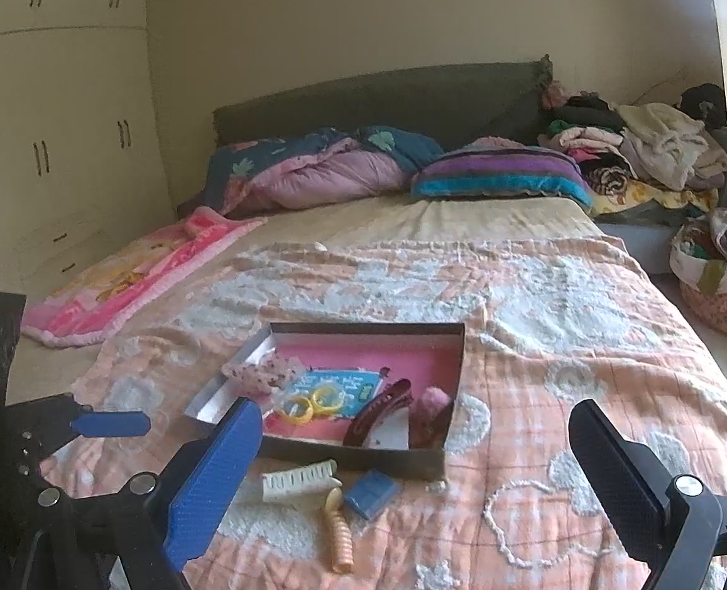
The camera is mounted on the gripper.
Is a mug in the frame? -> Nope.
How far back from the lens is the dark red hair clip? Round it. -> The camera is 38 centimeters from the dark red hair clip.
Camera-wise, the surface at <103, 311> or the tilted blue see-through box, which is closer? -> I can't see the tilted blue see-through box here.
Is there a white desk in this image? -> Nope.
